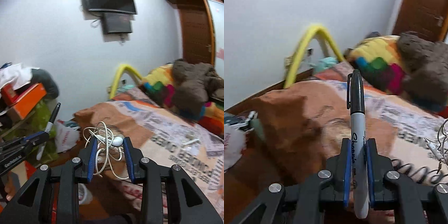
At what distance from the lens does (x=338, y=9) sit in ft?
4.397

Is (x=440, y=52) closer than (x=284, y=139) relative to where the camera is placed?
No

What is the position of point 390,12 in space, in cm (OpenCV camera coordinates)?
(93.3, -179.4, 237.9)

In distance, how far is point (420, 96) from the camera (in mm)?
610

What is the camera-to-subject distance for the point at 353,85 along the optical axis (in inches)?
5.75

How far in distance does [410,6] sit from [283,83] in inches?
100.52

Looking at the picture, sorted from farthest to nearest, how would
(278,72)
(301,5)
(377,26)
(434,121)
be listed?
(377,26) → (278,72) → (301,5) → (434,121)

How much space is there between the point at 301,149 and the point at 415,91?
0.506 metres

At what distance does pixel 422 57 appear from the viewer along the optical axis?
635 millimetres

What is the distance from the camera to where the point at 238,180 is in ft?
2.277

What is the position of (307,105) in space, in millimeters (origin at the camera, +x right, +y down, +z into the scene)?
(-79, -17, 442)

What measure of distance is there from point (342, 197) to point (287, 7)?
1.193 meters

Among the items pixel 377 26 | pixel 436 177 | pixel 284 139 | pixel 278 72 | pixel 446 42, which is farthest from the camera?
pixel 377 26

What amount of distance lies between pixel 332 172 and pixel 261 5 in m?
1.067

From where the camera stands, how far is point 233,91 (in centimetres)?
93.5

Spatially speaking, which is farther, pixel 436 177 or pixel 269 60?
pixel 269 60

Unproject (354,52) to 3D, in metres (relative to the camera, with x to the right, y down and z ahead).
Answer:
(0.102, -0.340, 0.879)

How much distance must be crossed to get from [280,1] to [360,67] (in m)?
0.708

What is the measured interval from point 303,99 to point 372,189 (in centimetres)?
40.1

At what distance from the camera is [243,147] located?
820mm

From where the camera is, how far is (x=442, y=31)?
1661mm

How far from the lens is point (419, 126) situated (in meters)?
0.512

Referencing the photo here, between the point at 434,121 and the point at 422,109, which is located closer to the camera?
the point at 434,121
